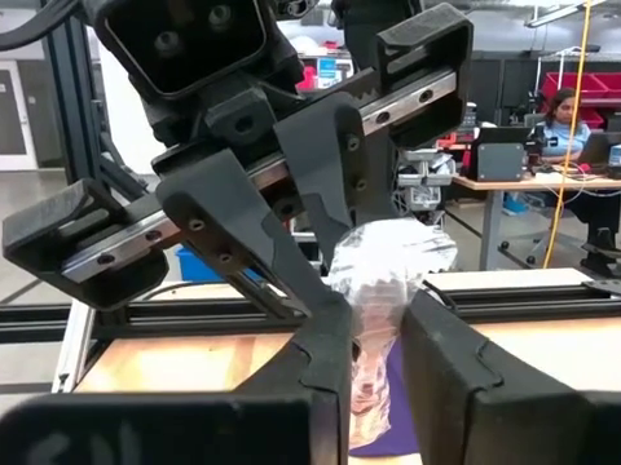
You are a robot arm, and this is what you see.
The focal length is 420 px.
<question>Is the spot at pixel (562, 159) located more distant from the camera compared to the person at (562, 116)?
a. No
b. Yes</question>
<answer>a. No</answer>
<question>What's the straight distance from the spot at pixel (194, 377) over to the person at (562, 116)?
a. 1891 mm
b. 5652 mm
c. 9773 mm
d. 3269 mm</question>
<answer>d. 3269 mm</answer>
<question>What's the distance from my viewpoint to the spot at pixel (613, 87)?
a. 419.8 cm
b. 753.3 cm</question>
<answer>a. 419.8 cm</answer>
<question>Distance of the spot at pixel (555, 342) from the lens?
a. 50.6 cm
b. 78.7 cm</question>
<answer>a. 50.6 cm</answer>
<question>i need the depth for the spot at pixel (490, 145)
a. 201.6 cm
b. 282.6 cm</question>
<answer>a. 201.6 cm</answer>
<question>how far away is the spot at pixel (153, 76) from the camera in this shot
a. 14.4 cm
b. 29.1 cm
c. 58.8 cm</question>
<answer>a. 14.4 cm</answer>
